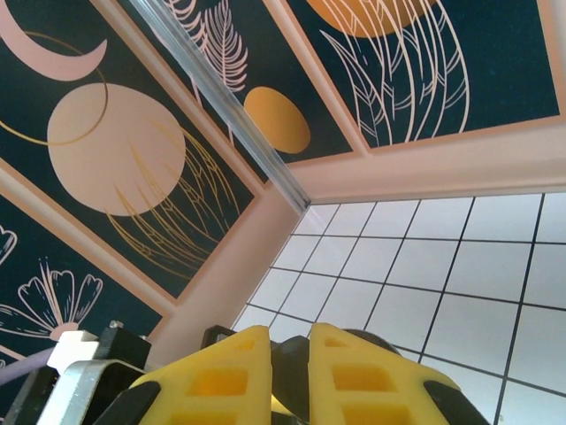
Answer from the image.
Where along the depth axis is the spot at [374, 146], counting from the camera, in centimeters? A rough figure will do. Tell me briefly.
From the lens, the spot at [374, 146] is about 69 centimeters away.

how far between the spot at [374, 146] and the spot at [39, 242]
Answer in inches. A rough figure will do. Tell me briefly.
Measured point to point, the spot at [374, 146] and the spot at [39, 242] are 25 inches apart.

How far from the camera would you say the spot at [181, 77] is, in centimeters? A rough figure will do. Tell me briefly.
The spot at [181, 77] lies at roughly 75 centimeters from the camera.

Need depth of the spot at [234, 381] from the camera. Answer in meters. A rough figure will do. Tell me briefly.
The spot at [234, 381] is at a depth of 0.07 meters.

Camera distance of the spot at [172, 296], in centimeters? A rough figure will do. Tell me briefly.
The spot at [172, 296] is at a depth of 73 centimeters.

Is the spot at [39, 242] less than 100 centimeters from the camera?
Yes

